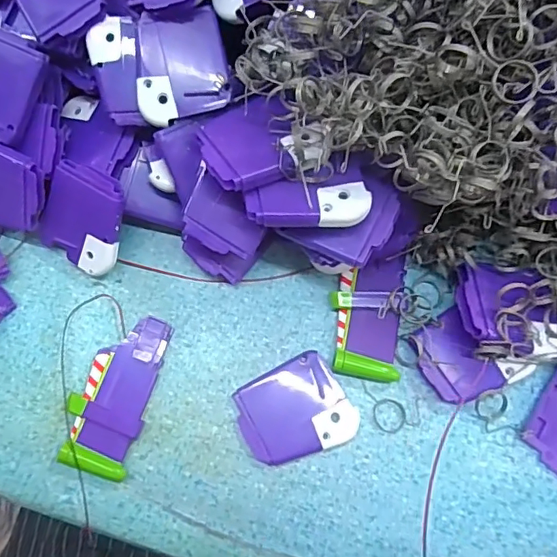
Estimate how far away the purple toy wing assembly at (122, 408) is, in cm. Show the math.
Endpoints: (146, 317), (93, 475)
True size ≈ 9.7 cm
Size in pixels = sqrt((146 - 93)^2 + (475 - 317)^2) = 167 px
Focal length ≈ 520 px
Distance = focal length * true size / size in pixels = 520 * 9.7 / 167 = 30.2 cm
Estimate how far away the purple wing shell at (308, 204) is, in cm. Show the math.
Endpoints: (244, 204), (372, 202)
True size ≈ 6.5 cm
Size in pixels = sqrt((372 - 244)^2 + (204 - 202)^2) = 128 px
Distance = focal length * true size / size in pixels = 520 * 6.5 / 128 = 26.4 cm
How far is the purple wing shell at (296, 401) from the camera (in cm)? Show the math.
Endpoints: (244, 442), (342, 388)
True size ≈ 6.4 cm
Size in pixels = sqrt((342 - 244)^2 + (442 - 388)^2) = 112 px
Distance = focal length * true size / size in pixels = 520 * 6.4 / 112 = 29.7 cm
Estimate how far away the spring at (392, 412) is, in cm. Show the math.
Endpoints: (365, 393), (418, 419)
True size ≈ 3.4 cm
Size in pixels = sqrt((418 - 365)^2 + (419 - 393)^2) = 59 px
Distance = focal length * true size / size in pixels = 520 * 3.4 / 59 = 30.0 cm
